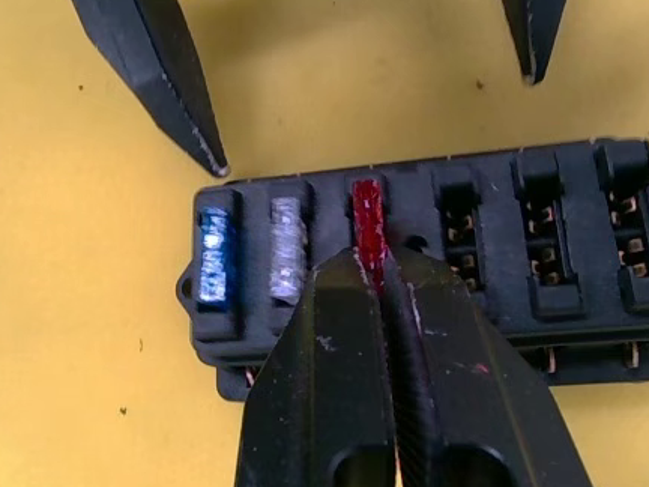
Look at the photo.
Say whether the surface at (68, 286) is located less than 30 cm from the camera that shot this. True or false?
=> True
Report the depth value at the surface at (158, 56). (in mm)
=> 114
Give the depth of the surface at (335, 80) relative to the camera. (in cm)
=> 14.8
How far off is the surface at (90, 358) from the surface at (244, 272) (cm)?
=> 5.5
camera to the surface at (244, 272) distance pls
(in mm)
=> 121
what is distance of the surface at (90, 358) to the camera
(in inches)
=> 5.8
